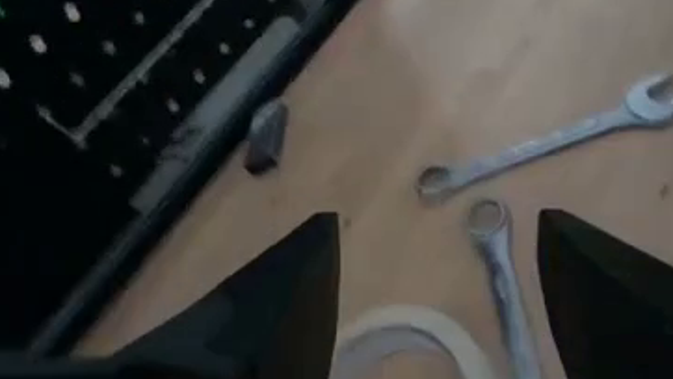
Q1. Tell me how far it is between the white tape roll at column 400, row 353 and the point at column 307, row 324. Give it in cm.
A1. 20.4

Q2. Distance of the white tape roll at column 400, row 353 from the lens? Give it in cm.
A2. 27.8

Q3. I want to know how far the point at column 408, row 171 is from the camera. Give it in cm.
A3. 35.3

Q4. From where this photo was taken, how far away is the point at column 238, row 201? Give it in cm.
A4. 44.4

